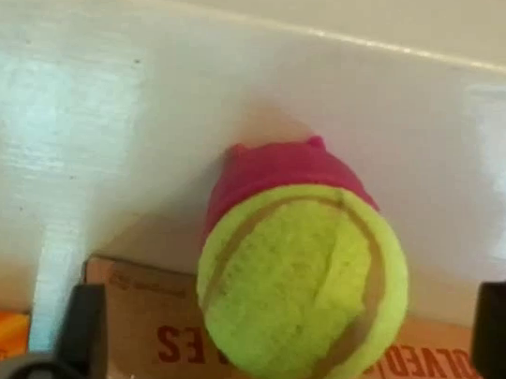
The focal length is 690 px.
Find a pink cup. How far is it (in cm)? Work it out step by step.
Location: (283, 168)
Endpoints: (212, 193), (352, 170)
Span in the image = √((352 - 212)² + (193 - 170)²) = 142 px
Actual span ≈ 4.5 cm
Depth = focal length · actual span / span in the image = 690 · 4.5 / 142 = 21.9 cm
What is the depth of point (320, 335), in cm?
18.3
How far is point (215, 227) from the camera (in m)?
0.21
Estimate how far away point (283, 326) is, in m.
0.18
